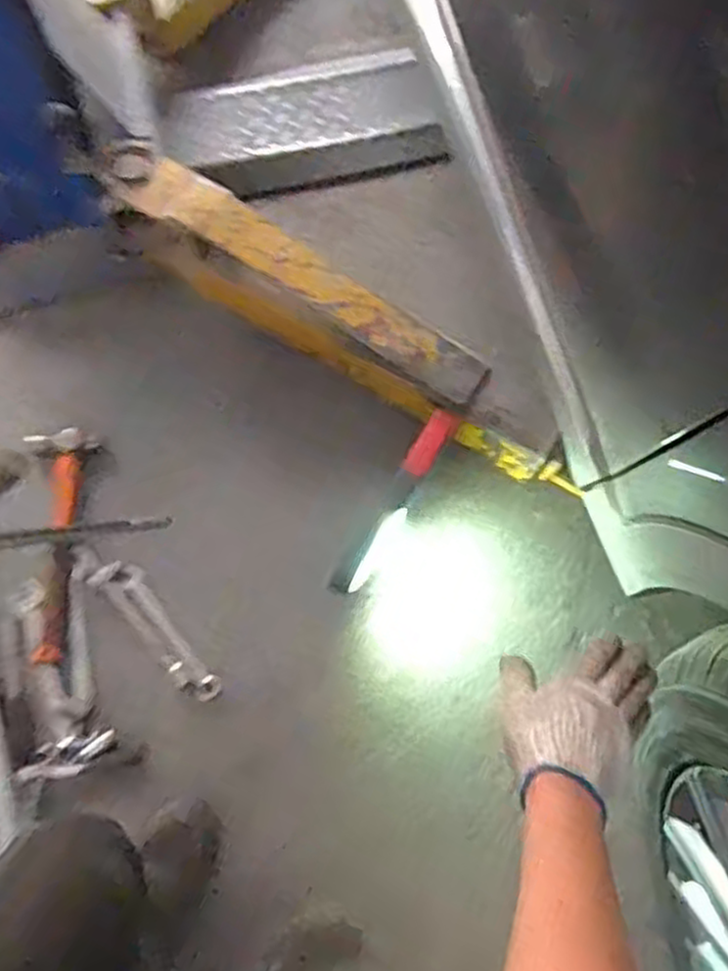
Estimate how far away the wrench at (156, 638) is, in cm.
103.6
